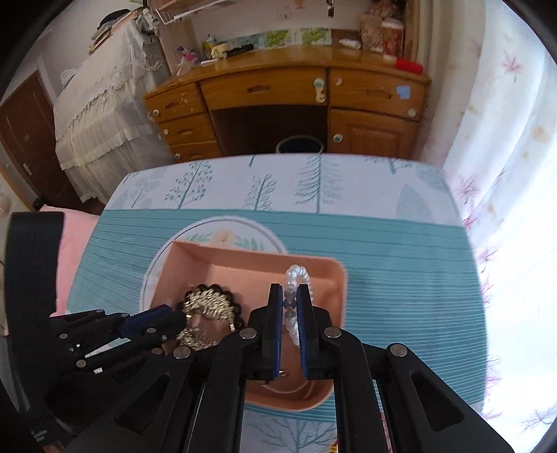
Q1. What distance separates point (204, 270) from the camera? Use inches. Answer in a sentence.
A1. In this image, the depth of point (204, 270) is roughly 10.6 inches.

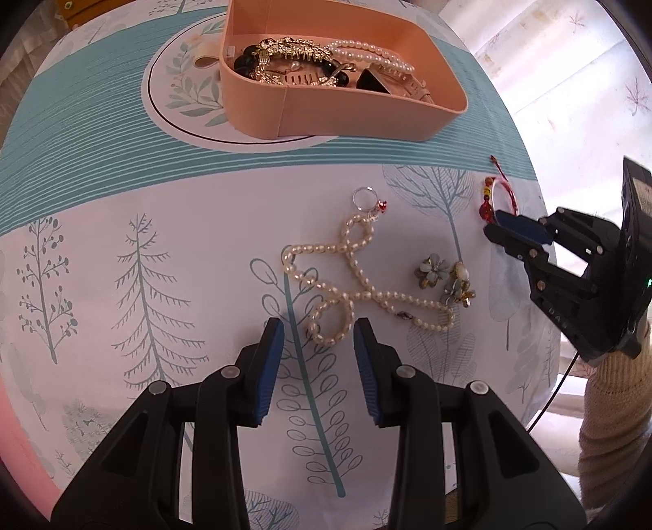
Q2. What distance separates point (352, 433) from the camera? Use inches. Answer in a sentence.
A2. In this image, the depth of point (352, 433) is roughly 5.2 inches.

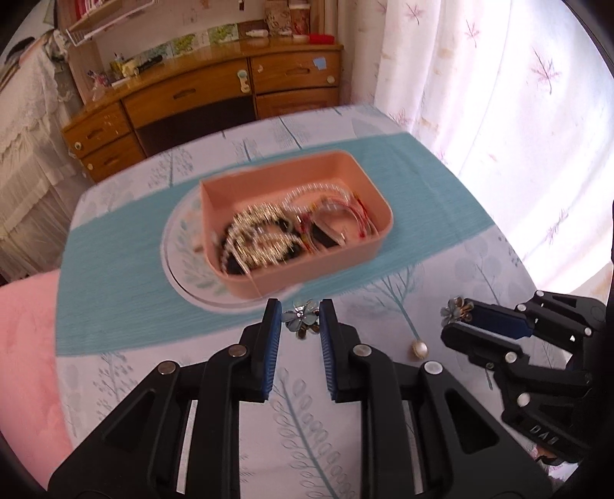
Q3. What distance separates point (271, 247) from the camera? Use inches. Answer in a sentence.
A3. In this image, the depth of point (271, 247) is roughly 9.8 inches.

